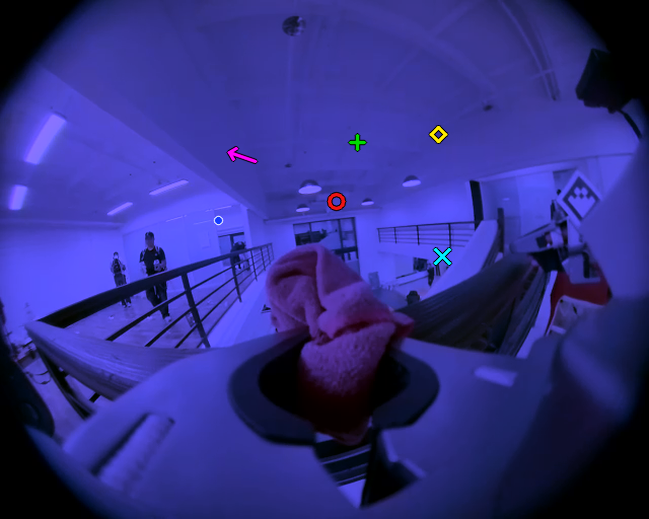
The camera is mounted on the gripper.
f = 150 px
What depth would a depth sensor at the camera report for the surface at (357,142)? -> about 12.2 ft
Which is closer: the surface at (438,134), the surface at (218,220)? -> the surface at (438,134)
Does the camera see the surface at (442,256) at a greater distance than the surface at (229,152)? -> yes
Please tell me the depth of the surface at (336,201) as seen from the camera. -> about 19.6 ft
